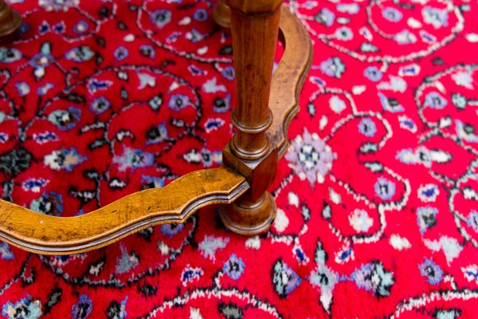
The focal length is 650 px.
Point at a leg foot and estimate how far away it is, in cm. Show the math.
Position in the image: (249, 214)
Edge pixels: (222, 220), (276, 210)
Apparent size = sqrt((276 - 222)^2 + (220 - 210)^2) = 55 px
Real size ≈ 6.3 cm
Distance = focal length * real size / apparent size = 650 * 6.3 / 55 = 74.5 cm
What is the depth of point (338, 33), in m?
0.984
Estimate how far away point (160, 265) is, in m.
0.741
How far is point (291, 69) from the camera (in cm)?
72.8
